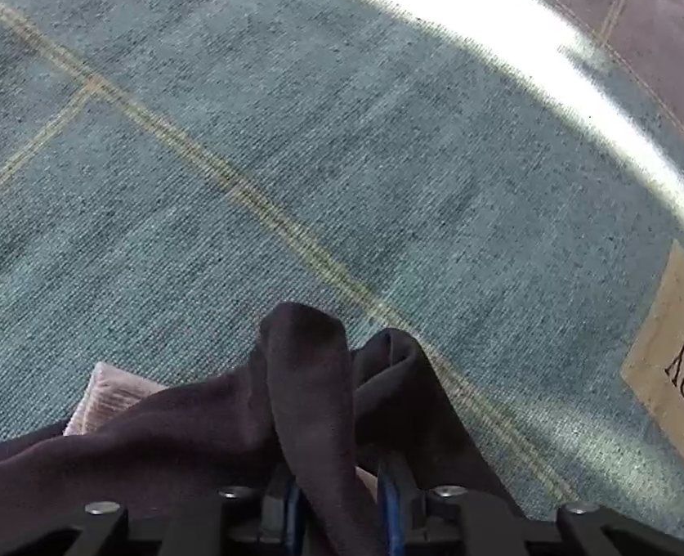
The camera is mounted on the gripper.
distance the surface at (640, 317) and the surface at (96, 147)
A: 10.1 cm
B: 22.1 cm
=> B
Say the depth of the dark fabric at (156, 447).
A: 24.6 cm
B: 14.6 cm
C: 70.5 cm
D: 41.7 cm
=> B
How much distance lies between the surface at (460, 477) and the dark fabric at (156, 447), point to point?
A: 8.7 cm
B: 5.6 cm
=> A
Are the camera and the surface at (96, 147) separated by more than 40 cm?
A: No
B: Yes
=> A
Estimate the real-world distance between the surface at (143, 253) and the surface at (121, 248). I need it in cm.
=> 0.8 cm
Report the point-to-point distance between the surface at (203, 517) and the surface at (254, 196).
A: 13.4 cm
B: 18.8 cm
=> A
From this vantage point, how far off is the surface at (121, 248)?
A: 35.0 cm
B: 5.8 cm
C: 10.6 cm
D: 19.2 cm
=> D
